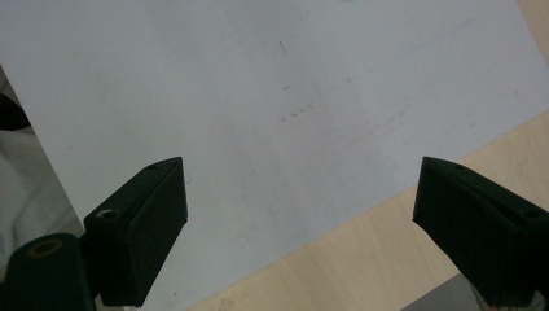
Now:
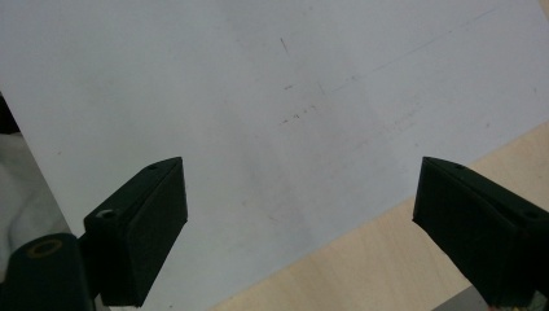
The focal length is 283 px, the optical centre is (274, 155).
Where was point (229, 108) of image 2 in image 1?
[231, 106]
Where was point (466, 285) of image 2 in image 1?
[453, 275]
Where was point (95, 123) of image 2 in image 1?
[103, 120]
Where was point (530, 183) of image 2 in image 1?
[511, 179]
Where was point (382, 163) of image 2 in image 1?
[374, 160]
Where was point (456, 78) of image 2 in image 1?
[443, 80]
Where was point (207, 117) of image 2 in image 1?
[210, 115]
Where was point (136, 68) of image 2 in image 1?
[142, 68]
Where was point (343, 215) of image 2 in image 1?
[337, 208]
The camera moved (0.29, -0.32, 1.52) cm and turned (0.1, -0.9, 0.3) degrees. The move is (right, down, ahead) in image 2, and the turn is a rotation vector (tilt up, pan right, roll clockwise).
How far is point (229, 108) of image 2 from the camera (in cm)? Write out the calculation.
Match in image 1: (231, 106)
Lens distortion: small
Corrected for the turn = (231, 106) rotated by (-0.1, 0.9, -0.3) degrees = (235, 107)
Disparity in x = 235 - 229 = 6 px, too small to triangulate
Depth: about 25.0 cm
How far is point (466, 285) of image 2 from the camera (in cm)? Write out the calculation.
Match in image 1: (453, 275)
Lens distortion: small
Corrected for the turn = (453, 275) rotated by (-0.1, 0.9, -0.3) degrees = (460, 276)
Disparity in y = 276 - 285 = -9 px, too small to triangulate
Depth: about 27.4 cm
